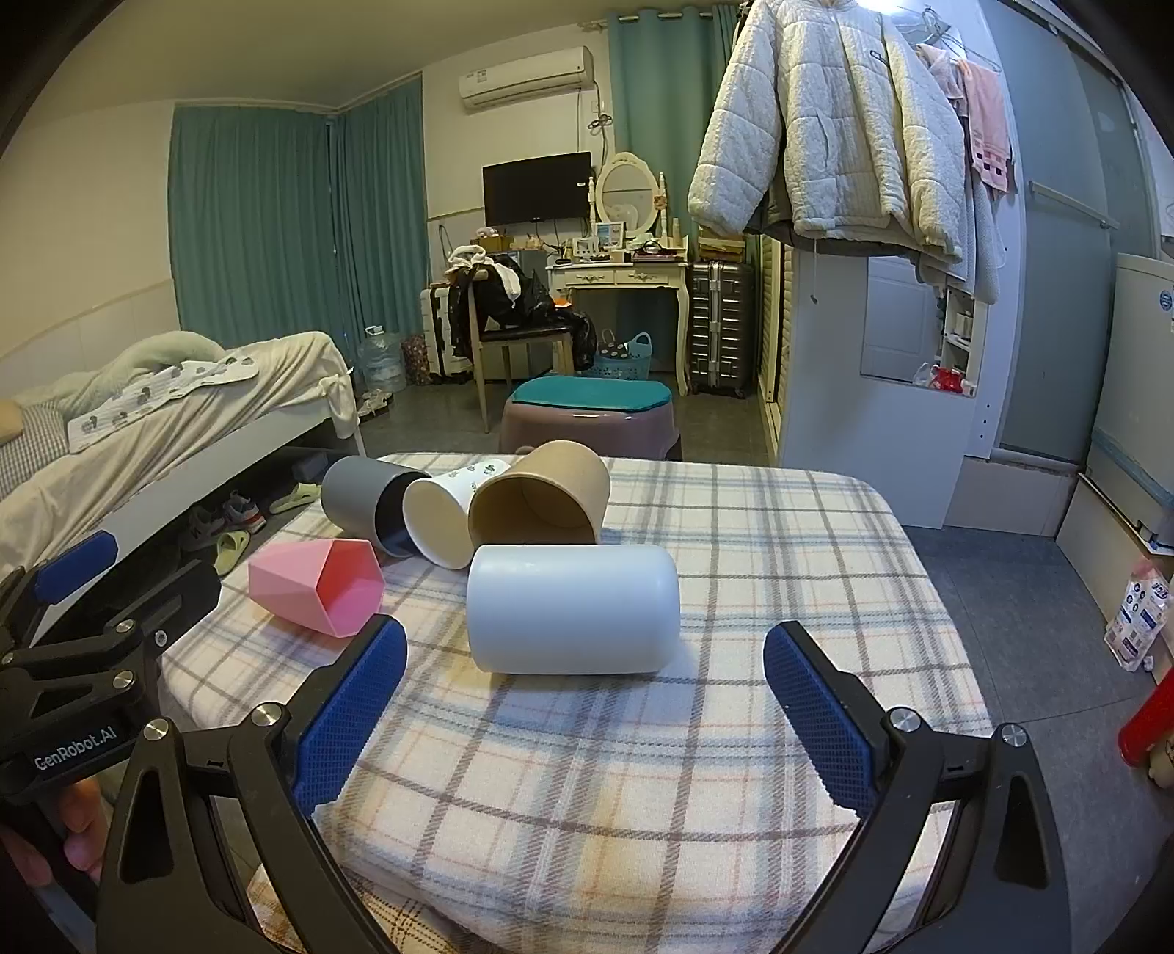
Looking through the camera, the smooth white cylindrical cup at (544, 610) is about 20.5 cm away.
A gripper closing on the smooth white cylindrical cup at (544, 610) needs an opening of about 6.5 cm.
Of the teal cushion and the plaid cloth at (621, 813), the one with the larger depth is the teal cushion.
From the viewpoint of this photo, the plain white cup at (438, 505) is 31.2 cm away.
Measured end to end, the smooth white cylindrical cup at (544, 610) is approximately 10.1 cm.
